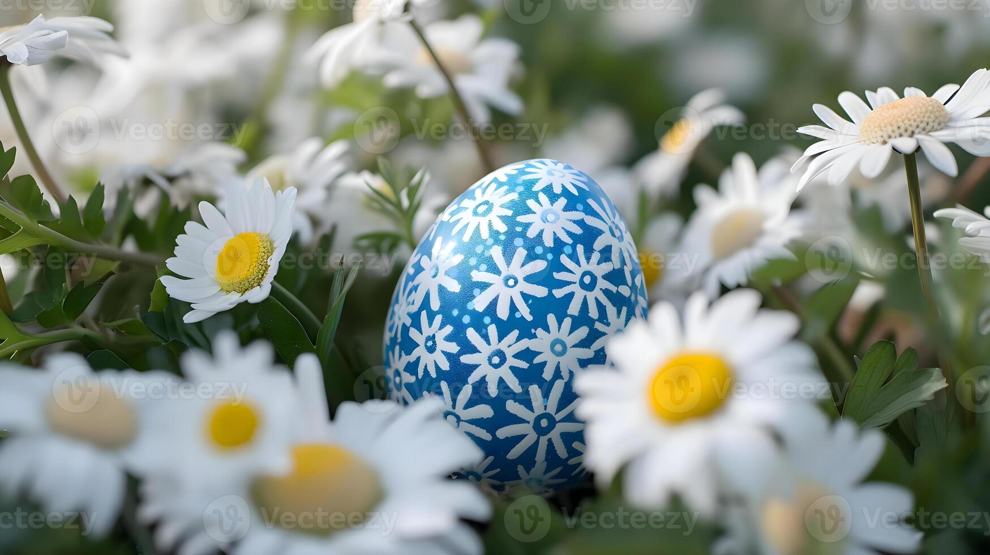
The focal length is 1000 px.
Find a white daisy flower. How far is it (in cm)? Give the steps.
Location: (689, 392)
Edge pixels: (590, 468), (794, 315)
Size in pixels = √((794 − 590)² + (468 − 315)²) = 255 px
Actual size ≈ 3.7 cm
Distance = focal length × actual size / size in pixels = 1000 × 3.7 / 255 = 14.5 cm
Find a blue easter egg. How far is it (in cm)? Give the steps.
Location: (515, 317)
Edge pixels: (482, 481), (548, 159)
Size in pixels = √((548 − 482)² + (481 − 159)²) = 329 px
Actual size ≈ 6.3 cm
Distance = focal length × actual size / size in pixels = 1000 × 6.3 / 329 = 19.1 cm
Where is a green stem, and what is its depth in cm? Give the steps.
Location: (924, 256)
Edge pixels: (906, 154), (946, 380)
Size in pixels = √((946 − 906)² + (380 − 154)²) = 230 px
Actual size ≈ 4.2 cm
Distance = focal length × actual size / size in pixels = 1000 × 4.2 / 230 = 18.3 cm
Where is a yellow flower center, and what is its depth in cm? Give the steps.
Location: (319, 491)
Edge pixels: (256, 502), (378, 481)
Size in pixels = √((378 − 256)² + (502 − 481)²) = 124 px
Actual size ≈ 1.8 cm
Distance = focal length × actual size / size in pixels = 1000 × 1.8 / 124 = 14.5 cm
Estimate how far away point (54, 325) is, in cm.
19.8
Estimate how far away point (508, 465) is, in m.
0.195
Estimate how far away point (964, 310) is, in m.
0.184
